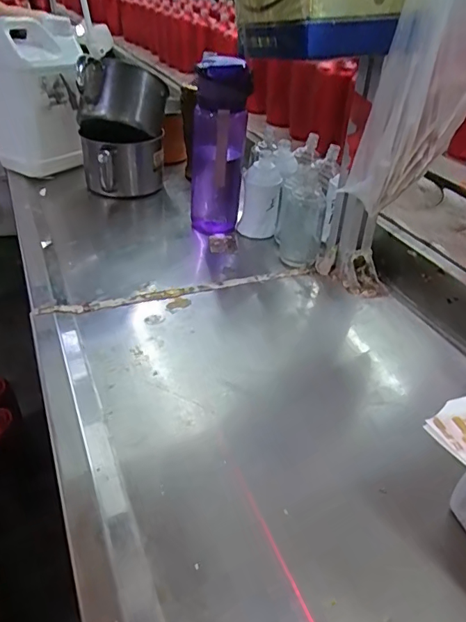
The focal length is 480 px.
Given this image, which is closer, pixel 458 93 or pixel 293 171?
pixel 458 93

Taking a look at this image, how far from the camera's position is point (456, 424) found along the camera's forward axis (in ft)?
1.065

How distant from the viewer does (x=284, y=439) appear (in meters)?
0.531

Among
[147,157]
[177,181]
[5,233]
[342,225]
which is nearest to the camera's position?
[342,225]

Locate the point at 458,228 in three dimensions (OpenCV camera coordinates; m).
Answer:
(0.327, -0.120, 0.701)

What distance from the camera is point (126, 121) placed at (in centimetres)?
72.5

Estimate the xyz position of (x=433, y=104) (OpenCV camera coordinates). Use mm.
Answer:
(179, -185, 431)

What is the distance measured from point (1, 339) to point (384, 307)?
1.028 metres

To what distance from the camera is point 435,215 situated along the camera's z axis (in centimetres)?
73.5

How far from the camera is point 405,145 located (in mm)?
438

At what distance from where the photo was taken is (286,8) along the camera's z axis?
40.0 cm

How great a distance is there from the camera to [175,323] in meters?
0.531

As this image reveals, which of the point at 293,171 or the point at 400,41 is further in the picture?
the point at 293,171

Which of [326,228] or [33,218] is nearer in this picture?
[326,228]

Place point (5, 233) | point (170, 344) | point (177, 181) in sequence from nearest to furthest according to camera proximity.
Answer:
1. point (170, 344)
2. point (177, 181)
3. point (5, 233)

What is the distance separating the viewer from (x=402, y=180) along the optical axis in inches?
18.44

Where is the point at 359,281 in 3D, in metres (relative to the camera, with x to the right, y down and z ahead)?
(0.160, -0.037, 0.609)

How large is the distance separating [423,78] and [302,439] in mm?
369

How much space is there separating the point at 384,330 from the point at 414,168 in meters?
0.181

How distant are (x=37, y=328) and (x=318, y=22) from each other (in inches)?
15.47

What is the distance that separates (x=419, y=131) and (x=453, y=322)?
252 mm

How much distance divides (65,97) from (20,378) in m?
0.689

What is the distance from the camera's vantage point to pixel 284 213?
2.193 feet
